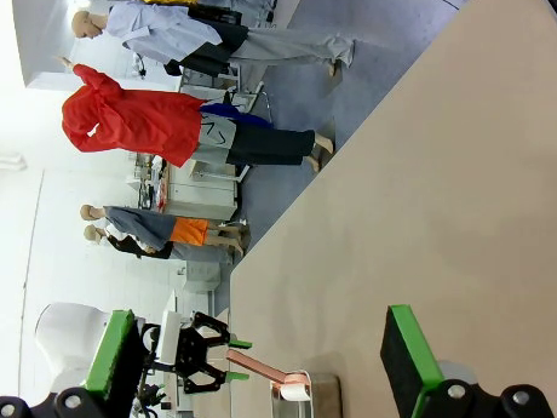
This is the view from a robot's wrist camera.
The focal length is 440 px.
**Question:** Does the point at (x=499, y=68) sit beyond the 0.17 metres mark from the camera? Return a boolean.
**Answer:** True

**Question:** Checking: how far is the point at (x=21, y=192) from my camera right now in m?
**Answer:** 4.61 metres

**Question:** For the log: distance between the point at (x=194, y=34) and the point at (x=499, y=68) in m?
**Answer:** 2.05 metres

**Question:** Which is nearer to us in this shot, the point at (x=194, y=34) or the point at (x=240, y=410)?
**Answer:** The point at (x=240, y=410)

